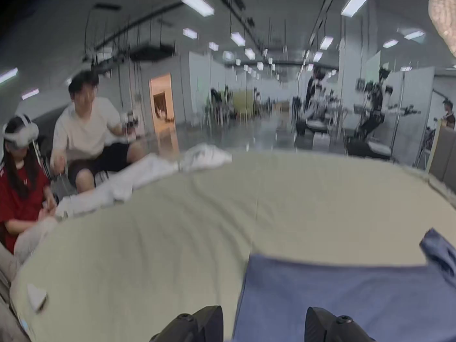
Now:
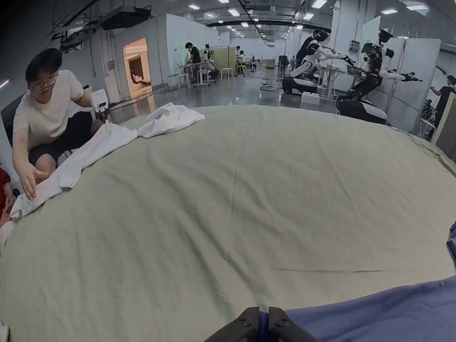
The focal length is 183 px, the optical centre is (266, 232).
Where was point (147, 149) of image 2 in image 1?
[191, 180]
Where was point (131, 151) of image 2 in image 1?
[176, 179]
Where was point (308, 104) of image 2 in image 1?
[320, 145]
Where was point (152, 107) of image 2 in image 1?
[175, 144]
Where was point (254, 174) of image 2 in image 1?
[272, 200]
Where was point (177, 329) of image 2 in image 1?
[222, 280]
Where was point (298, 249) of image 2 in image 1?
[300, 241]
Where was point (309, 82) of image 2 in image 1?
[320, 123]
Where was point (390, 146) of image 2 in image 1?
[381, 177]
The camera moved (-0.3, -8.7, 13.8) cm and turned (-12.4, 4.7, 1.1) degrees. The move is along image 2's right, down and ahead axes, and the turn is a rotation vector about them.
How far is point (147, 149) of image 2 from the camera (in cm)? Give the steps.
Same point in image 1: (191, 180)
Lens distortion: too large to triangulate
Depth ≈ 41.6 cm
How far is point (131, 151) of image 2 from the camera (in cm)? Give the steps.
Same point in image 1: (176, 179)
Lens distortion: too large to triangulate
Depth ≈ 41.8 cm
